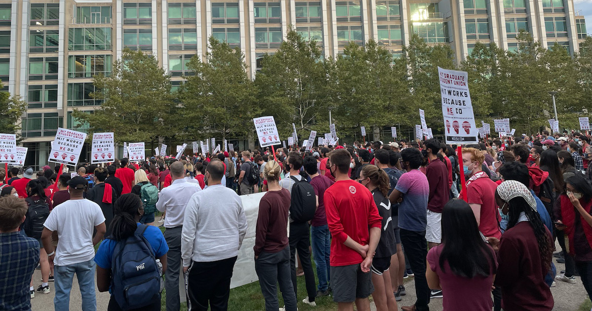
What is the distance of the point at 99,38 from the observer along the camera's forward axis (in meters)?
45.6

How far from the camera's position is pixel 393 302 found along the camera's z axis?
14.3 feet

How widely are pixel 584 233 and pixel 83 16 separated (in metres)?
57.0

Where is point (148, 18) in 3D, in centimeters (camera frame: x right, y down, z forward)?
(-1973, -1828, 4656)

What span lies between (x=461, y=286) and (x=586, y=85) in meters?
50.3

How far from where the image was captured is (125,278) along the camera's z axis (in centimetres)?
331

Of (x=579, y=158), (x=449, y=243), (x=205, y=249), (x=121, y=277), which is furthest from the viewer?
(x=579, y=158)

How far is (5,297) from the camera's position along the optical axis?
3.23m

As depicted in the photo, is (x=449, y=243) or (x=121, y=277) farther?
(x=121, y=277)

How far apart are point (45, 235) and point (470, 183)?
18.6ft

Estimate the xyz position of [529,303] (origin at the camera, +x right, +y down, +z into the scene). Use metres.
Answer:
(1.87, 1.18, 2.79)

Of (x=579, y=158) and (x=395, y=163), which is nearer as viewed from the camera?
(x=395, y=163)

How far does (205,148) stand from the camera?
27359 mm

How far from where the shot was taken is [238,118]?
123ft

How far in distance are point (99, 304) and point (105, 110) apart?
34858 mm

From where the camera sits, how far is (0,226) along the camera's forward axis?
3.35m

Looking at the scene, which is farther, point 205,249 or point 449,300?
point 205,249

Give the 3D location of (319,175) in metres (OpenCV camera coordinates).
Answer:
(0.42, 0.36, 6.23)

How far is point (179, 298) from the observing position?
16.8 ft

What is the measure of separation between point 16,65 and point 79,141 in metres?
47.3

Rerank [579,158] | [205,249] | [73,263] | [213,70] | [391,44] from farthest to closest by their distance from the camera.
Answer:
[391,44] > [213,70] > [579,158] > [73,263] > [205,249]

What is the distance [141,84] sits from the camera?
37.2 m

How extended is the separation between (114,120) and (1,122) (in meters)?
11.4
